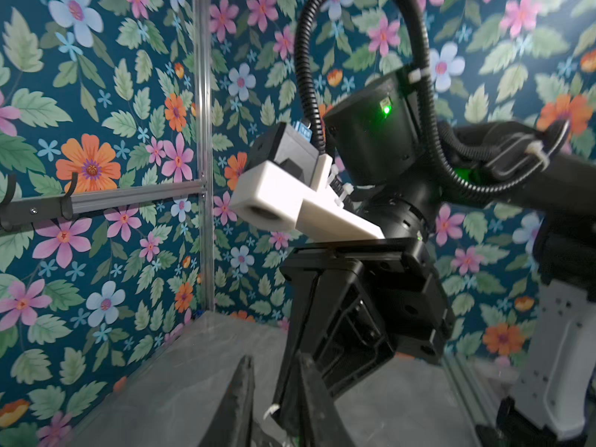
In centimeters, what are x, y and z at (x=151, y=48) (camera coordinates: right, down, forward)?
(-32.7, -36.4, 53.2)

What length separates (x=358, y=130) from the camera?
194mm

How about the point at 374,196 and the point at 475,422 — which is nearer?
the point at 374,196

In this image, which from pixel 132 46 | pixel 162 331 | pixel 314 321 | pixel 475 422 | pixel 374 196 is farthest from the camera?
pixel 162 331

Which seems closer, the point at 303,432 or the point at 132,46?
the point at 303,432

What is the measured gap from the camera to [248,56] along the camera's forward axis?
2.340 feet

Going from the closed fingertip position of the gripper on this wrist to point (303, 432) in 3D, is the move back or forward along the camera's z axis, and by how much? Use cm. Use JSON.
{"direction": "back", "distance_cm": 2.1}

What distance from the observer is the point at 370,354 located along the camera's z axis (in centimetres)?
15.9

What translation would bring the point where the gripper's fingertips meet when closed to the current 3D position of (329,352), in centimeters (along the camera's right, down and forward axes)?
(2.8, 2.2, 6.1)

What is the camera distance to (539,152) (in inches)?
8.42

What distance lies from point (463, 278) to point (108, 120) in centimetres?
89.3

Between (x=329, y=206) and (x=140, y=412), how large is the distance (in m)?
0.579

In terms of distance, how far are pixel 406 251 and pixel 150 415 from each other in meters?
0.577

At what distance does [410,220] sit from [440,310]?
0.217 ft

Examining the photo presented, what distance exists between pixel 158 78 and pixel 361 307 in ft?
2.168

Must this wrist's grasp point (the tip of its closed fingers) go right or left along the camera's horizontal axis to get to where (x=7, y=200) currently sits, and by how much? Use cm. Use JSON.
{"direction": "left", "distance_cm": 37.5}

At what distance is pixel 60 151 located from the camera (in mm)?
382

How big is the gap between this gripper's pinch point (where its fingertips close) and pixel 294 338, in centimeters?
5.5

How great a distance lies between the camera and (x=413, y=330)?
155mm

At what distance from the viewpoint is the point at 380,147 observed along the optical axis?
195 mm

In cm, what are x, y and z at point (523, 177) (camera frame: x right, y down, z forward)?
(17.4, -3.3, 21.2)

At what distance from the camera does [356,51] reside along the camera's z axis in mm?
650

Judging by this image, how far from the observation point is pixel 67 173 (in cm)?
39.8

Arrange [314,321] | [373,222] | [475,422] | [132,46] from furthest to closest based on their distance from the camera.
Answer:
[475,422] → [132,46] → [373,222] → [314,321]

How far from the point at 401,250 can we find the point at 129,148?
58.2 cm

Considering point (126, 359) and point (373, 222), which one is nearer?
point (373, 222)

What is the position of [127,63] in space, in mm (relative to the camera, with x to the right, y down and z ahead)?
(-345, -301, 479)
